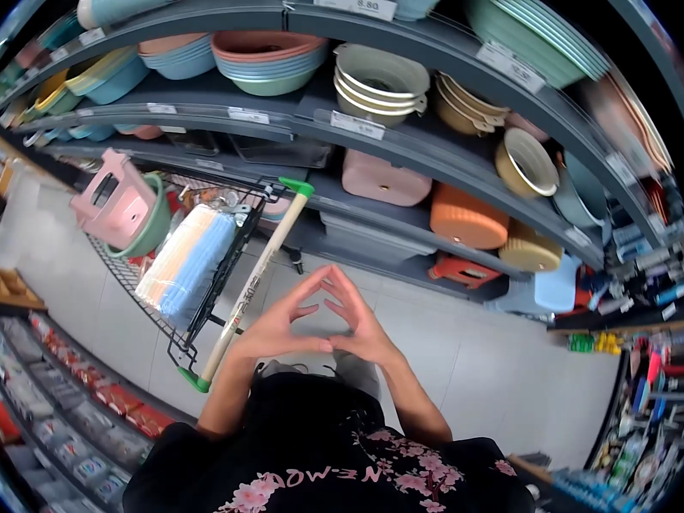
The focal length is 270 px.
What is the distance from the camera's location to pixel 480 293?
4.360 ft

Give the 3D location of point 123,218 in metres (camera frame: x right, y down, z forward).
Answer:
(-0.787, -0.143, 0.705)

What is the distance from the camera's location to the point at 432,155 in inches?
19.60

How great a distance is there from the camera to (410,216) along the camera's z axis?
2.876 feet

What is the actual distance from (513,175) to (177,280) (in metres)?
0.824

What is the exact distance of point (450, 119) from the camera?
0.489 meters

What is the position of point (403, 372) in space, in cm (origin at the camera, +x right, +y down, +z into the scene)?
(9.5, 17.5, 36.8)

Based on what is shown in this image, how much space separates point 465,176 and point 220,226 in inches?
24.72

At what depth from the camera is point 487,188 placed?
512 mm

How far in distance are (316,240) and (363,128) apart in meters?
0.925

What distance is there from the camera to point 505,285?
1171 mm

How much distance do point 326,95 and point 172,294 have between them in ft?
1.904

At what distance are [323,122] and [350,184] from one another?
33.1cm

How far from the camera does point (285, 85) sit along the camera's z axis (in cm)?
50.3

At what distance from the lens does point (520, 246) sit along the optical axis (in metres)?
0.751

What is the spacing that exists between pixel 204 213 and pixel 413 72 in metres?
0.636

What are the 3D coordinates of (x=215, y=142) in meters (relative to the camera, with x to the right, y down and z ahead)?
(-0.433, -0.395, 0.775)

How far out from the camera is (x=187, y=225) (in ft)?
2.071
